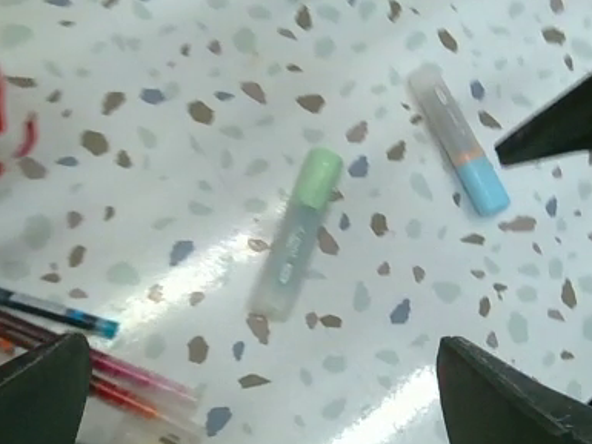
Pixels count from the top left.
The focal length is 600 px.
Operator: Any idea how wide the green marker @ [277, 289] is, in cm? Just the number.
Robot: 2.5
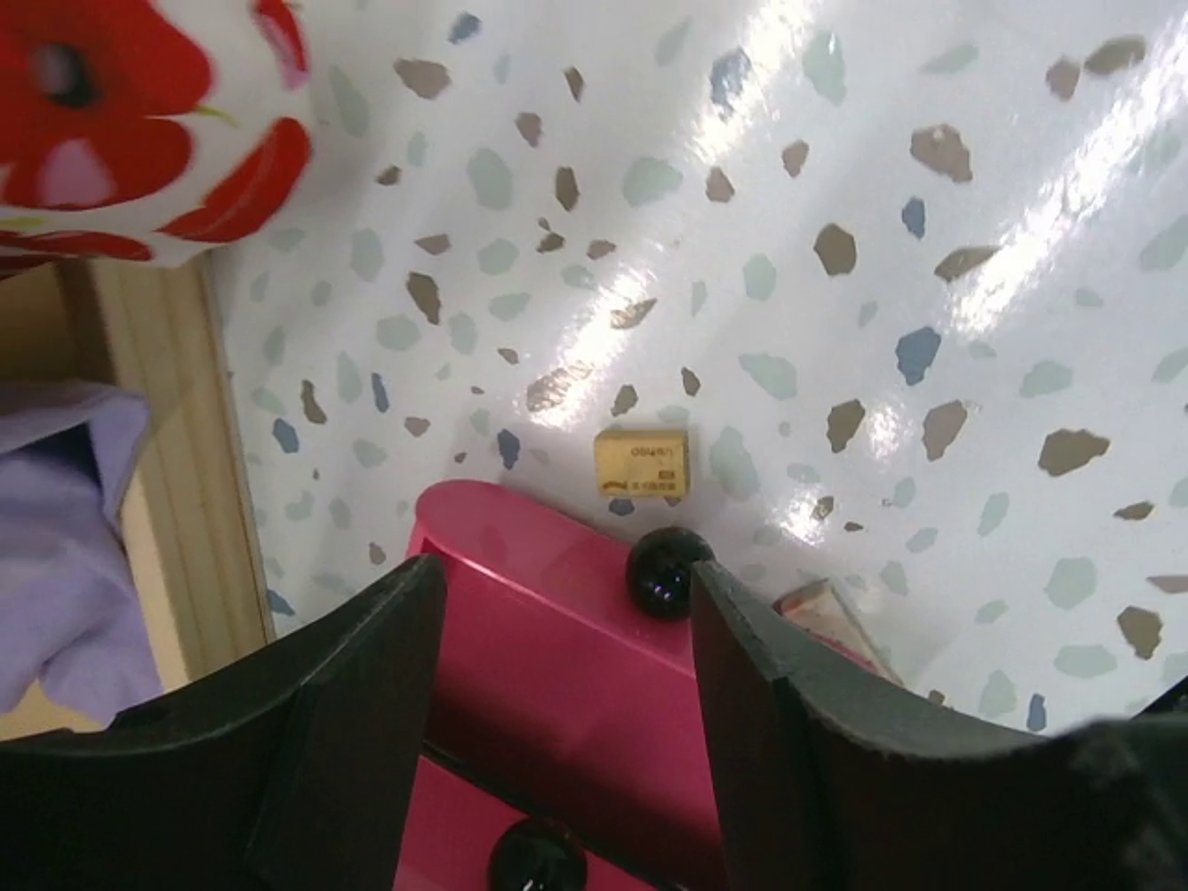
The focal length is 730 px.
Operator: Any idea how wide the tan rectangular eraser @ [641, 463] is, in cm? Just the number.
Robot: 3.2
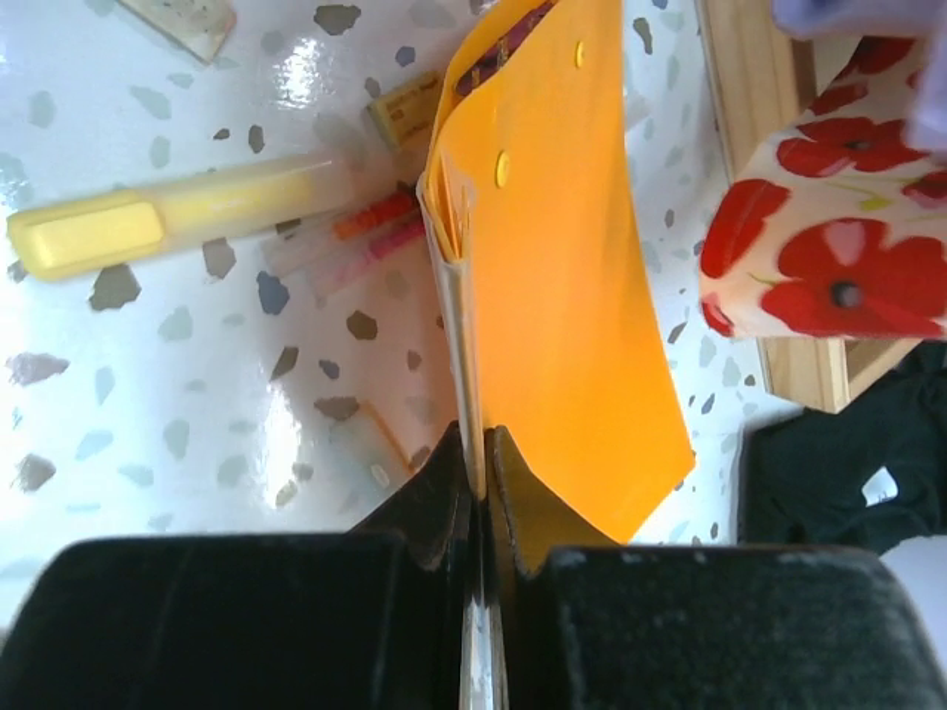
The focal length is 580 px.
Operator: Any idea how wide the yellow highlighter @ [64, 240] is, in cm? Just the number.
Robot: 2.3
